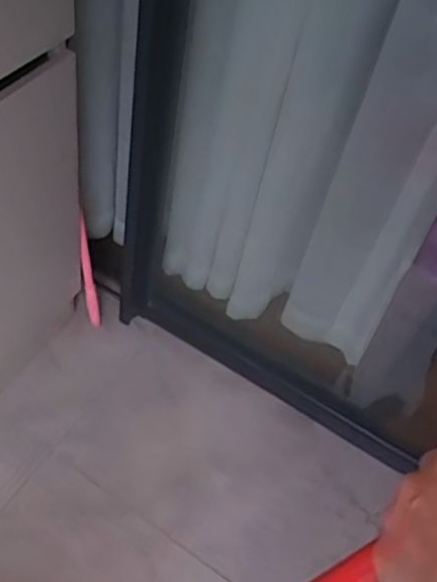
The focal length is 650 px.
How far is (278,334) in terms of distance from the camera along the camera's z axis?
1.392 meters

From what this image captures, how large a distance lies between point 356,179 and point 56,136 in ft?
2.579

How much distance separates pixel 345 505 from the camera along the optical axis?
124.9cm

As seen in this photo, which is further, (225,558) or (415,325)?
(415,325)

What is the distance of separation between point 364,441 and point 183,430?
345 mm

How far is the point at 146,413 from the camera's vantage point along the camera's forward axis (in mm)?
1310

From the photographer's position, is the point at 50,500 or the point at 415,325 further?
the point at 415,325

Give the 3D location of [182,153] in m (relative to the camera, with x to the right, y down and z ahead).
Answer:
(-0.074, -0.283, 1.306)

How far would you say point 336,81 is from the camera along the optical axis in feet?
4.933

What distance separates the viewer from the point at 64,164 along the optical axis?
1243mm

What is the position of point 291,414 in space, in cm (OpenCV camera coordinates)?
(14.3, 24.3, 133.2)

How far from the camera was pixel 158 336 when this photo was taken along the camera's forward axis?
141.8 cm

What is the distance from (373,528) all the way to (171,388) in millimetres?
449

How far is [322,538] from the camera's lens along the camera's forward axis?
1.217 metres

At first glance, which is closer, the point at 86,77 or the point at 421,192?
the point at 86,77

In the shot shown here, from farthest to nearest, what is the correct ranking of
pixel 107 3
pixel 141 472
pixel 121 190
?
pixel 121 190 → pixel 141 472 → pixel 107 3

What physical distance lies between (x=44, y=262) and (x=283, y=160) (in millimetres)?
643

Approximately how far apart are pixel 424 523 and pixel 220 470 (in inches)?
37.77

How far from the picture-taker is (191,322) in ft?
4.525

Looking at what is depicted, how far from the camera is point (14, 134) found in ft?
3.786

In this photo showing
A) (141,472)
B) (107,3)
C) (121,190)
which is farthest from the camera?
(121,190)

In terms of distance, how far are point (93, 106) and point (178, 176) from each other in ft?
0.741

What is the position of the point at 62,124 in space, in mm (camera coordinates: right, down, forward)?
(-296, -316, 1190)
